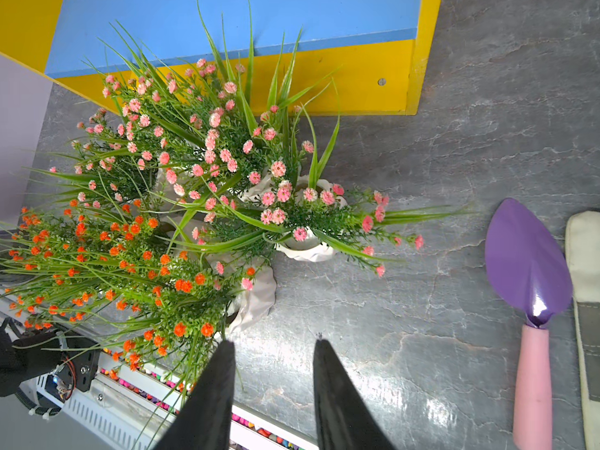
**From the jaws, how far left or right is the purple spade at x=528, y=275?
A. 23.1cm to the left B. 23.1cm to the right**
B

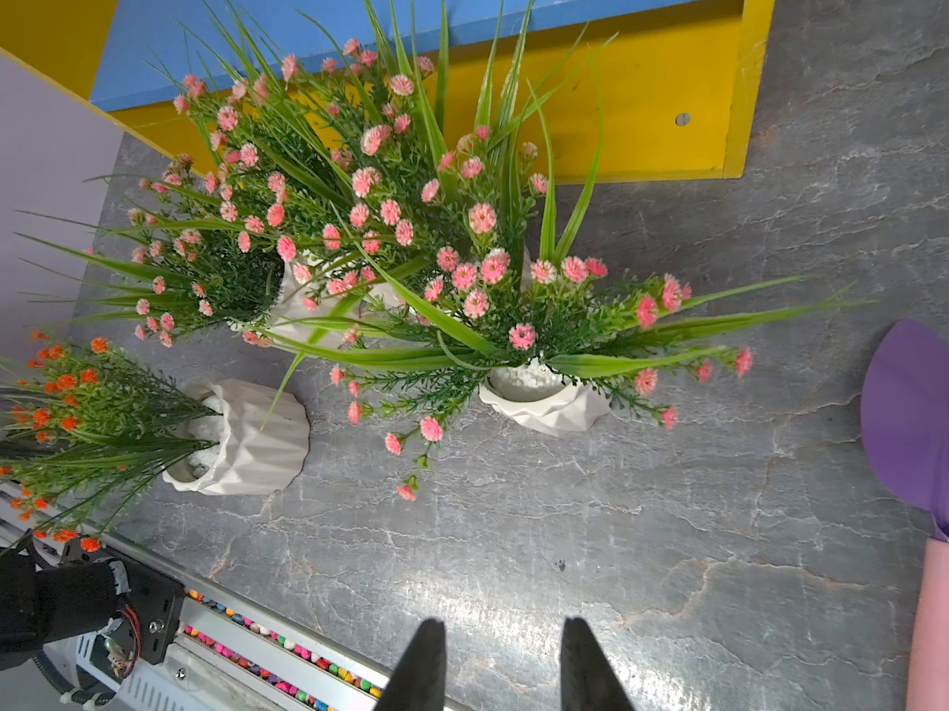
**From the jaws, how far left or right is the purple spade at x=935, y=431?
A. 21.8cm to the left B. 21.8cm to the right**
B

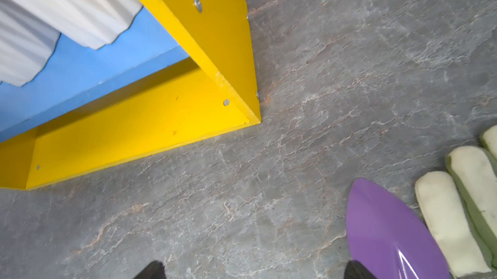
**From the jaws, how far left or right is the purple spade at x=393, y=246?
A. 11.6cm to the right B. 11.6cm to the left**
A

